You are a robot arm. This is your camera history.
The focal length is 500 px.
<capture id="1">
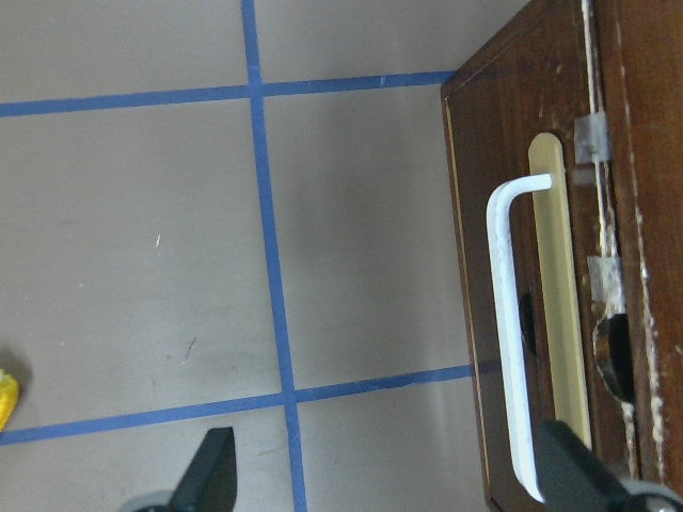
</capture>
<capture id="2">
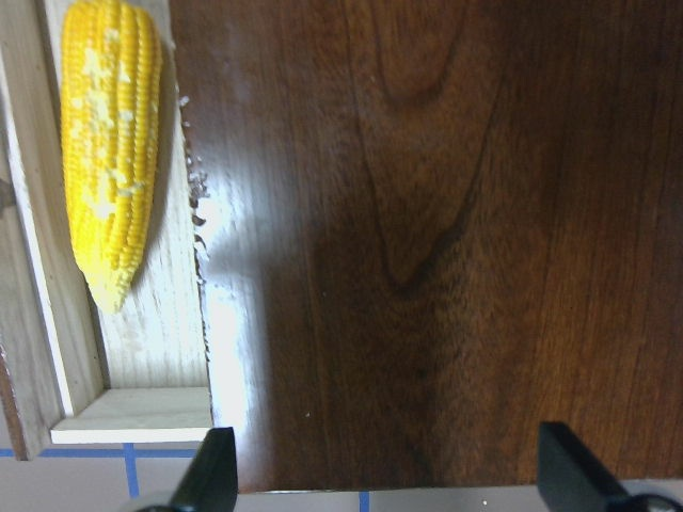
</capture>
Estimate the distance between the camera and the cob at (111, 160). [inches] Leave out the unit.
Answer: 10.8
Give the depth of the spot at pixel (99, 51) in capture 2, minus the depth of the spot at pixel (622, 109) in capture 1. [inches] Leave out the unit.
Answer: 1.8
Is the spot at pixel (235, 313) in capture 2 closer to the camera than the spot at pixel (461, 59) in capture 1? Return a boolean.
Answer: True
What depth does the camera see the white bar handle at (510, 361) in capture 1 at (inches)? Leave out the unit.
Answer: 10.6
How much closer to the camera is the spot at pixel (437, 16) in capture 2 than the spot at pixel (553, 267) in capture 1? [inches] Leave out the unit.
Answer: 2.6
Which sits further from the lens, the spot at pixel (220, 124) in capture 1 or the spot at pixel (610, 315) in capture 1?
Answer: spot at pixel (220, 124) in capture 1
